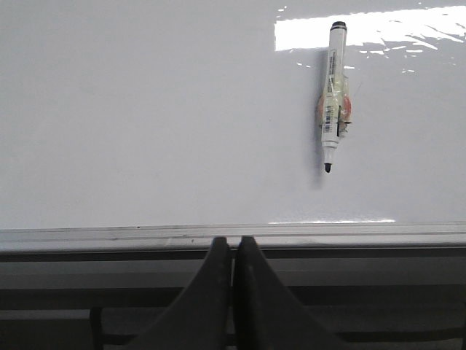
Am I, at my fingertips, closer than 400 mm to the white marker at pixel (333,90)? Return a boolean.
true

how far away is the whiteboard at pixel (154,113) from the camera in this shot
around 337 mm

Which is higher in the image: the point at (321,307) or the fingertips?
the fingertips

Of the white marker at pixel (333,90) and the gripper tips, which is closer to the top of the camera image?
the white marker at pixel (333,90)

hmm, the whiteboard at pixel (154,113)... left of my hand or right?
left

